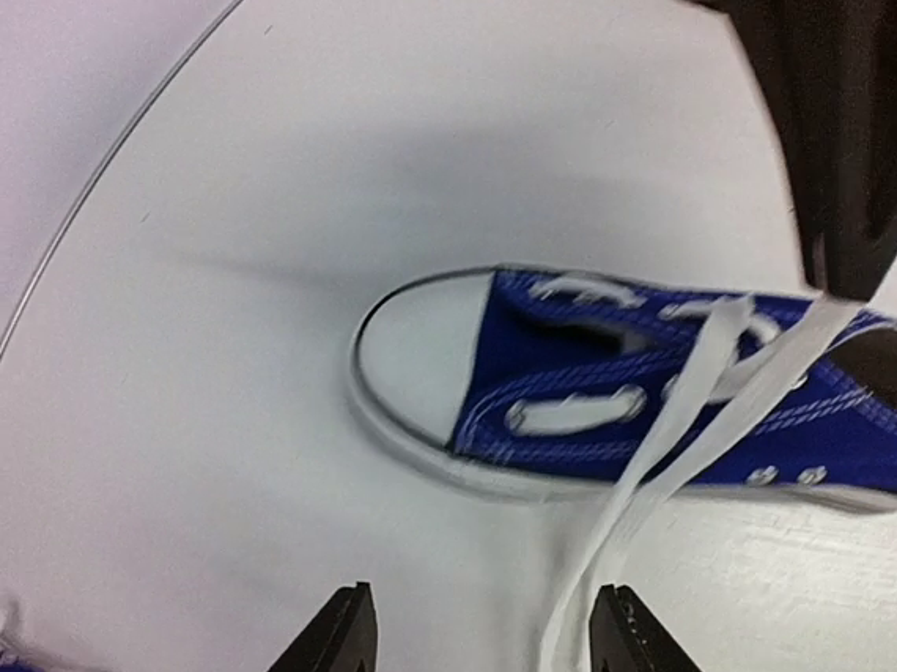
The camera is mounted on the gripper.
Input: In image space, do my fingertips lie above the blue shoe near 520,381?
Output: no
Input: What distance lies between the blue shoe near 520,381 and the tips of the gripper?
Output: 83 mm
